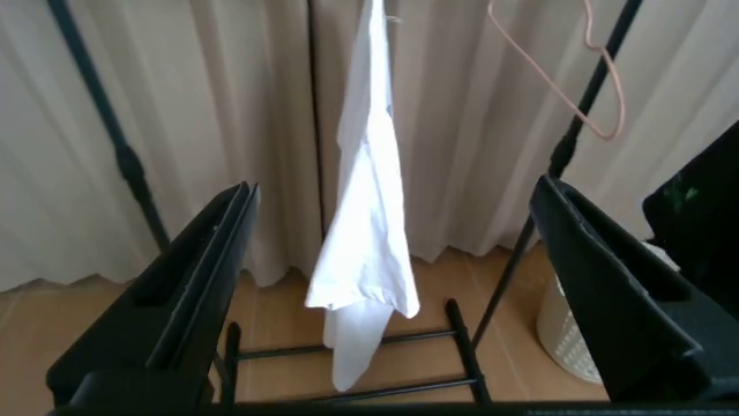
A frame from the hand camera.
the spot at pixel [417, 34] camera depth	891 millimetres
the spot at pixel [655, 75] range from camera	1022 millimetres
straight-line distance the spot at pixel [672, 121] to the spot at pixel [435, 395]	1103 millimetres
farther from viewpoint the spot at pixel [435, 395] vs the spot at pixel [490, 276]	the spot at pixel [490, 276]
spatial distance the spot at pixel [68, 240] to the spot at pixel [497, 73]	1425 millimetres
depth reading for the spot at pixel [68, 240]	1226 millimetres
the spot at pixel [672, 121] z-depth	1147 millimetres
